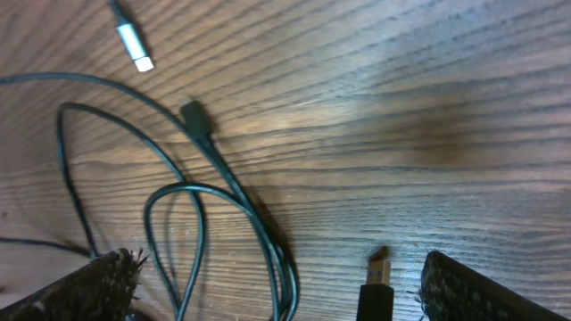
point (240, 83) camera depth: 159mm
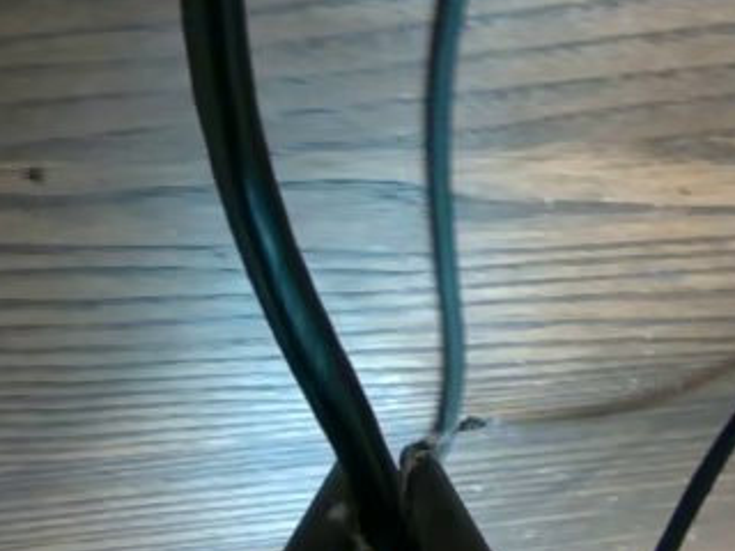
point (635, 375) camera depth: 177mm
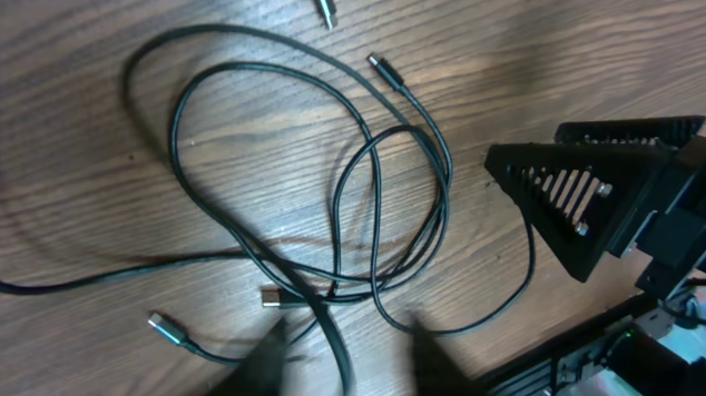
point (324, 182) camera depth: 272mm
